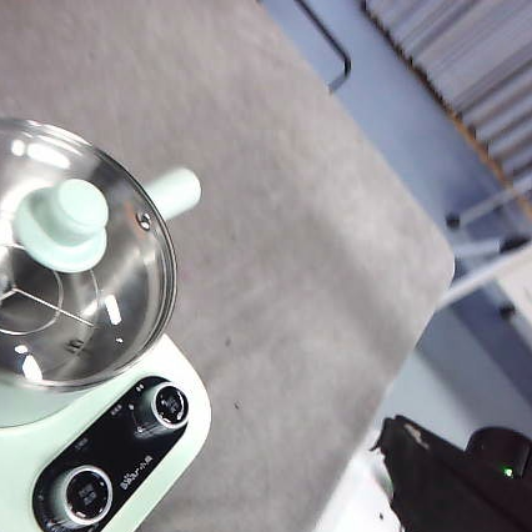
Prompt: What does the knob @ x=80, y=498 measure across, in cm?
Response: The width across the knob @ x=80, y=498 works out to 3.7 cm.

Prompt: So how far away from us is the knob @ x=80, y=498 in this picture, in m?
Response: From where the picture was taken, the knob @ x=80, y=498 is about 0.326 m away.

